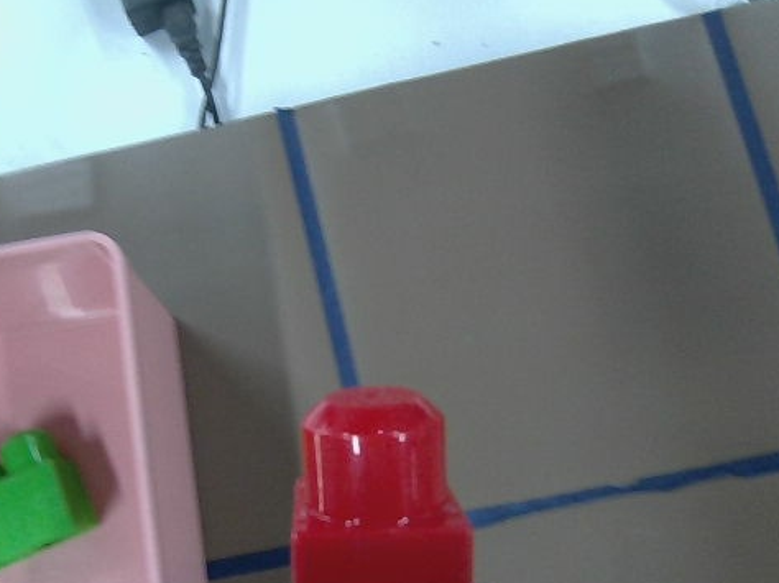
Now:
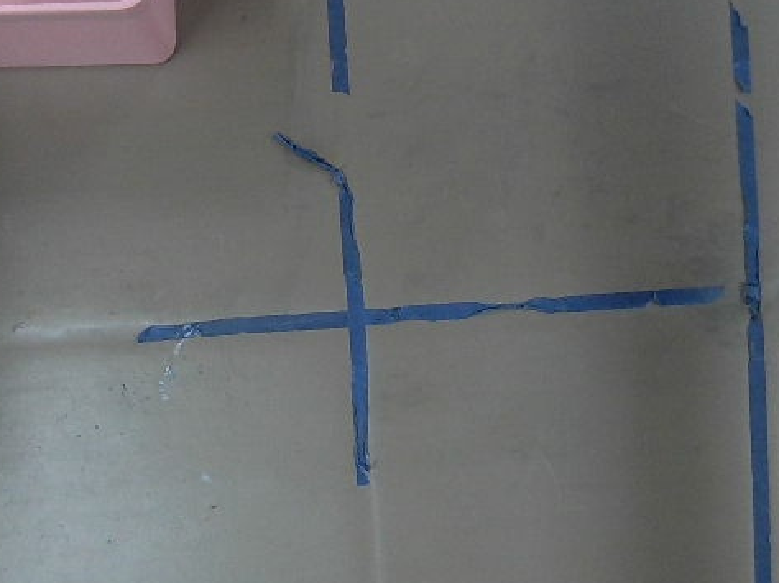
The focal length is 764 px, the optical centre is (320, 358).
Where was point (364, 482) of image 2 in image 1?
out of view
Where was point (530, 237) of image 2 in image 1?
out of view
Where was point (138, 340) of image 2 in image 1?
out of view
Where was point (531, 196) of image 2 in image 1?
out of view
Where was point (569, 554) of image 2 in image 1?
out of view
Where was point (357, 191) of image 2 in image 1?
out of view
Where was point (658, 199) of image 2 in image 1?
out of view
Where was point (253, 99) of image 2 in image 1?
out of view
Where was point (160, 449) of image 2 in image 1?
out of view
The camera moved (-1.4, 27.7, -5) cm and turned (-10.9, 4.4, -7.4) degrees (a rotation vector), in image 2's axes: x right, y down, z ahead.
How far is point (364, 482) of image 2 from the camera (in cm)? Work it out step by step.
Match in image 1: out of view, so can't triangulate
Depth by eye ≈ 46.6 cm
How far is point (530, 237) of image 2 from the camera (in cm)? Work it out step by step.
Match in image 1: out of view, so can't triangulate
Depth by eye ≈ 45.7 cm
